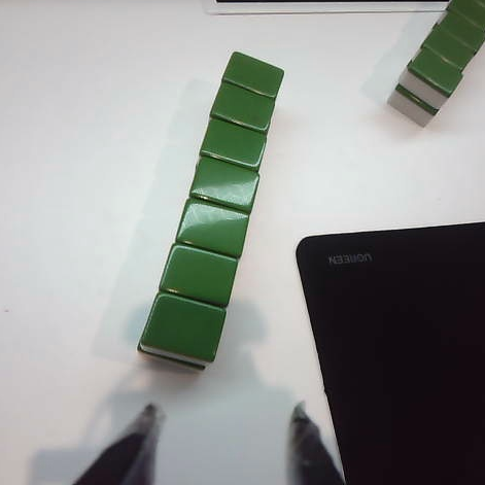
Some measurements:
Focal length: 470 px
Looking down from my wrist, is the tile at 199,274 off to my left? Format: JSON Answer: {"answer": true}
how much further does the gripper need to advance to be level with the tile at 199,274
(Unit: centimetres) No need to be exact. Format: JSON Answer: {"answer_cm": 18}
